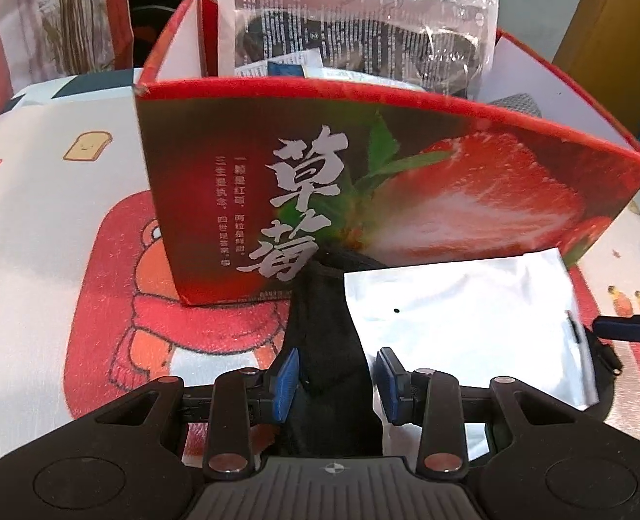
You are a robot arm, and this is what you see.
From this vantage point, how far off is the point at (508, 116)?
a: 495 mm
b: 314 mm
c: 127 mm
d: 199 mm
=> c
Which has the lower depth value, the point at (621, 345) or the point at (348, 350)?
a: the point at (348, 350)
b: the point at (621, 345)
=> a
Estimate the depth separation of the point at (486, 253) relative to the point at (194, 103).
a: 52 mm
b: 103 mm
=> b
